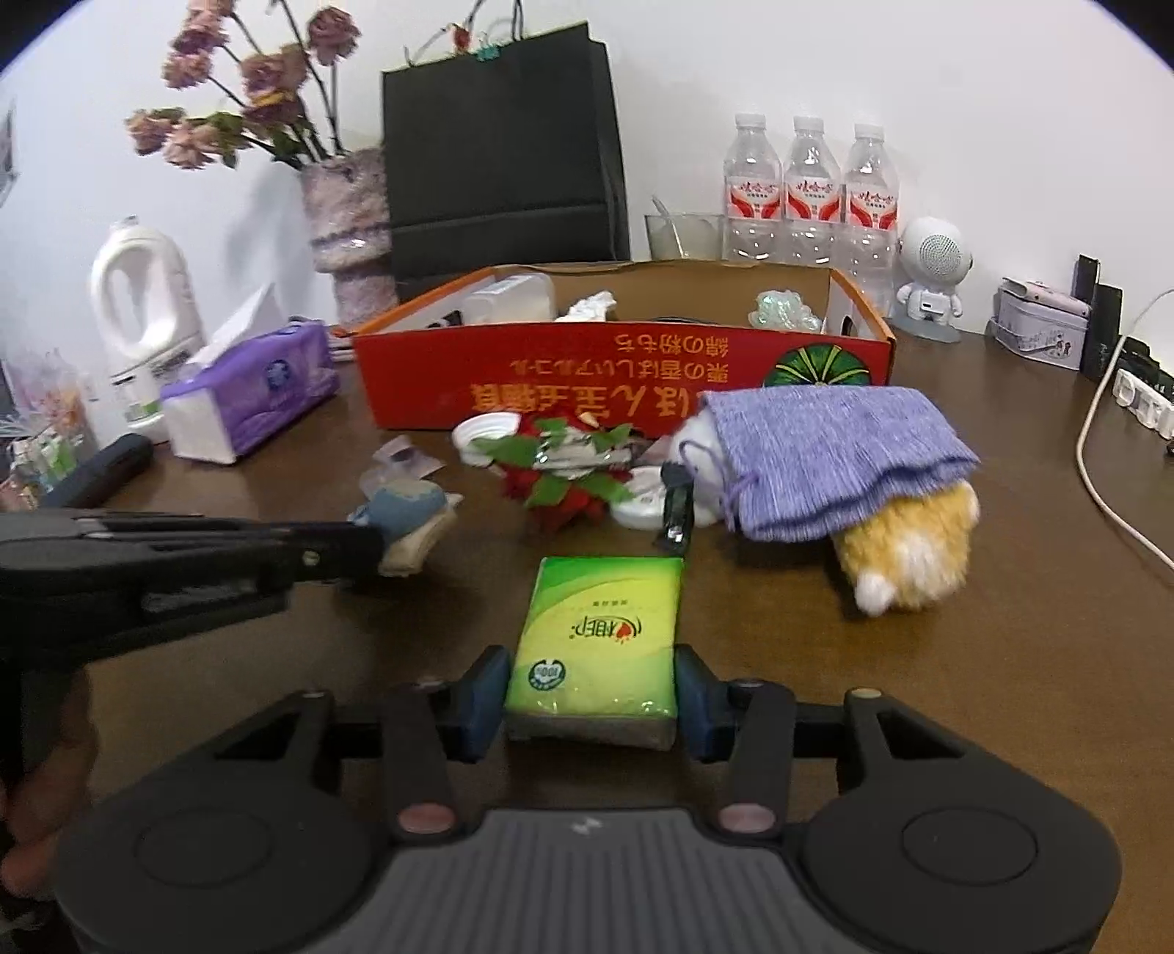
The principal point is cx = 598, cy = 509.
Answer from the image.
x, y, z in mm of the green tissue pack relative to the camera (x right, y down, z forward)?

(1, 35, 129)

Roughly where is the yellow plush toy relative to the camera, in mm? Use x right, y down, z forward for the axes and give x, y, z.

(106, 10, 161)

